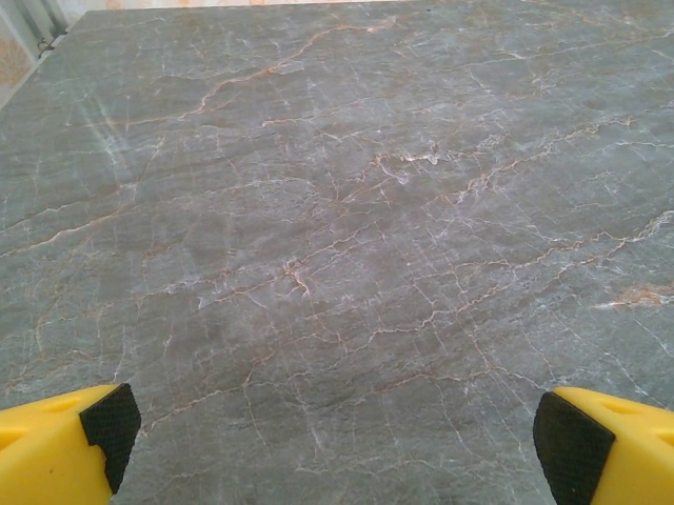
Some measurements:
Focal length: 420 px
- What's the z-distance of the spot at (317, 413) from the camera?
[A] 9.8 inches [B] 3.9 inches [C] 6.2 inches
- C
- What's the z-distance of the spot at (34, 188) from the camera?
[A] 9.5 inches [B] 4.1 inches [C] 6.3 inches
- A
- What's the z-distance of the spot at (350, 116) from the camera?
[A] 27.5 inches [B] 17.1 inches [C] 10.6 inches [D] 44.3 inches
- C
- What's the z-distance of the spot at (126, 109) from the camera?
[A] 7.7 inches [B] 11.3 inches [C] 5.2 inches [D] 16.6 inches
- B
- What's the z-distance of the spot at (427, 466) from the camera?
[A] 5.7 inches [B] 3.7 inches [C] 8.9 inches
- A
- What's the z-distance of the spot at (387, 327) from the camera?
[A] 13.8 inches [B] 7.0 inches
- B
